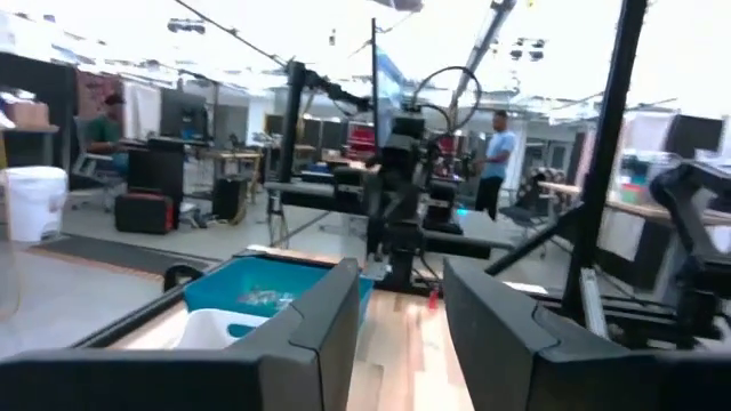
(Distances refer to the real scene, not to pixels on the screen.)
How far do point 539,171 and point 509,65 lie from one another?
3.972 ft

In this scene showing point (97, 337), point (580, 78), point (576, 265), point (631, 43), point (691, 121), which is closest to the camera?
point (97, 337)

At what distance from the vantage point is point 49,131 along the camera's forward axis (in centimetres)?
352.3

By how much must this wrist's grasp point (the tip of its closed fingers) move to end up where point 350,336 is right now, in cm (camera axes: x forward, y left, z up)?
(-2.5, 1.4, -1.0)

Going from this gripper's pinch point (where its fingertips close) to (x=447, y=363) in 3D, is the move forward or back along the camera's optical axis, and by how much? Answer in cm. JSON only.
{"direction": "forward", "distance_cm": 42.4}

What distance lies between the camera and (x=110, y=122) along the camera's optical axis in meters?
4.01

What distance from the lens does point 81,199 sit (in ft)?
14.19

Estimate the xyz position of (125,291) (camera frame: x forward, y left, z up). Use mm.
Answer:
(2523, 1677, -571)

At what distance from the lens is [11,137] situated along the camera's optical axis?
334.8 cm

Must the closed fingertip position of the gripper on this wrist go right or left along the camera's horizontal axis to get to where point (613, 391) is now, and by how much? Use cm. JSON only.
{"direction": "right", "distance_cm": 1.8}

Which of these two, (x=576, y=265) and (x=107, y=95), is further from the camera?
(x=107, y=95)

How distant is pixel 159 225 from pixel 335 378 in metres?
4.36

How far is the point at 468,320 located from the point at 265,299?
627mm

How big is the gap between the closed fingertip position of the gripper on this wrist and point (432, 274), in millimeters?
754

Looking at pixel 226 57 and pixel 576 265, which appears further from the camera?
pixel 226 57

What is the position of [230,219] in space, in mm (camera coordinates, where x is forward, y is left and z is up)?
(4523, 1695, -134)

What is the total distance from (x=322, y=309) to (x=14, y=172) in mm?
4307

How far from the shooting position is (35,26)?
4.33 m

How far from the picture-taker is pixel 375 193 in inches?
21.74

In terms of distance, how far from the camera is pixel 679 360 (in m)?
0.04

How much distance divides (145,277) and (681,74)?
492.4cm

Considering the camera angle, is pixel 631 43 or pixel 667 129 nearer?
pixel 631 43

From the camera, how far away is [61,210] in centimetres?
341.3

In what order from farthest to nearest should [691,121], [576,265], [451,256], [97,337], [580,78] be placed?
[580,78]
[691,121]
[451,256]
[576,265]
[97,337]

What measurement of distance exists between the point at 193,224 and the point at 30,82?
6.967ft

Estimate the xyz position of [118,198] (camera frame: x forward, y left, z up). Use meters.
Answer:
(3.732, 2.549, 0.109)

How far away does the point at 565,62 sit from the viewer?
3.94 m
